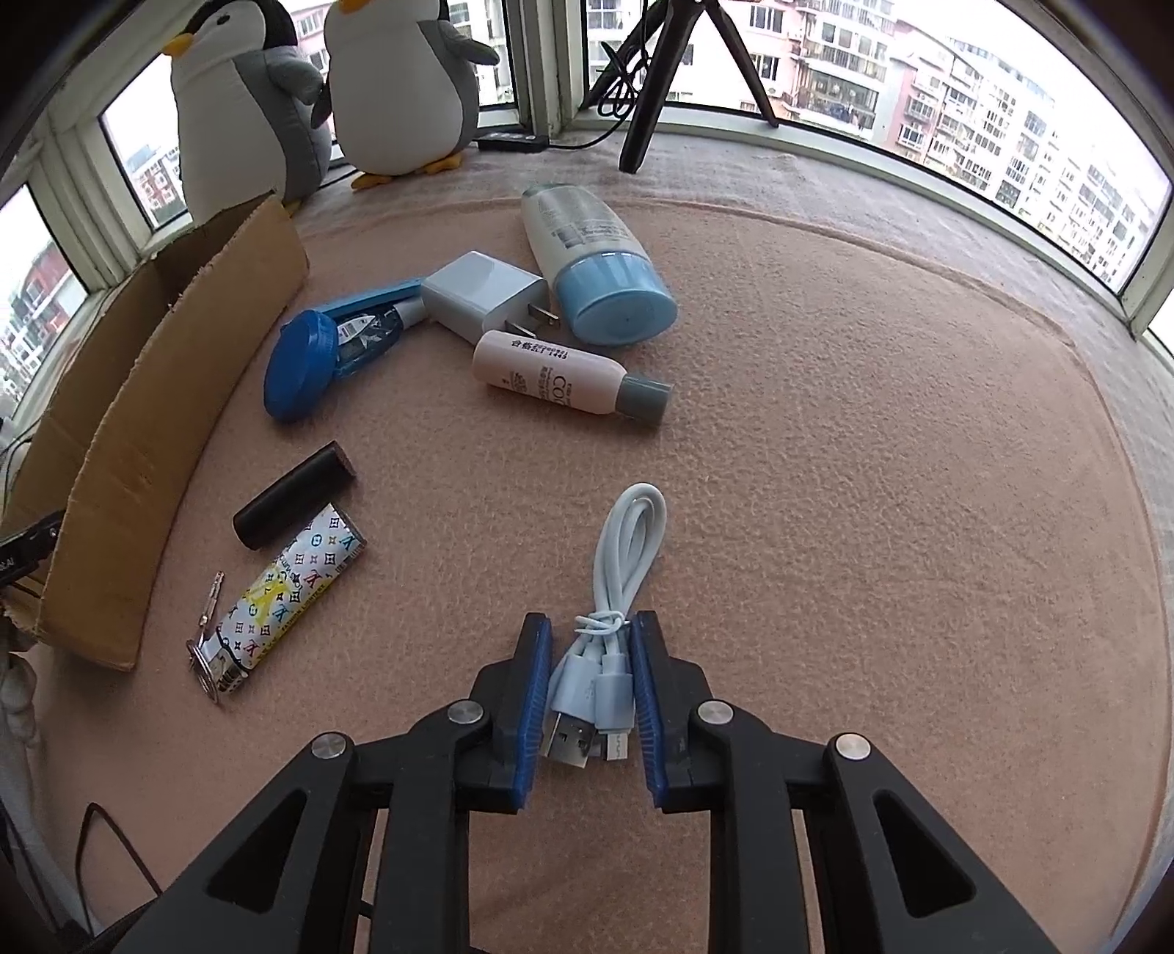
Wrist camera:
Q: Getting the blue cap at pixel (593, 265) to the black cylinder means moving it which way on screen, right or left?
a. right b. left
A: b. left
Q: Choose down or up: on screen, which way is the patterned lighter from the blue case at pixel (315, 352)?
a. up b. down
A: b. down
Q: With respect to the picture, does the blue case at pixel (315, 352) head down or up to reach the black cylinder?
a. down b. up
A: a. down
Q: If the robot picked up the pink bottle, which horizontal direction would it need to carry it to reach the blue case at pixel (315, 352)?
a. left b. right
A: a. left
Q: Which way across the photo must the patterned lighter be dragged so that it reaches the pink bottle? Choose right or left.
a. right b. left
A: a. right
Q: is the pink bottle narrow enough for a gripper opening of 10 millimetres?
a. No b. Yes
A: a. No
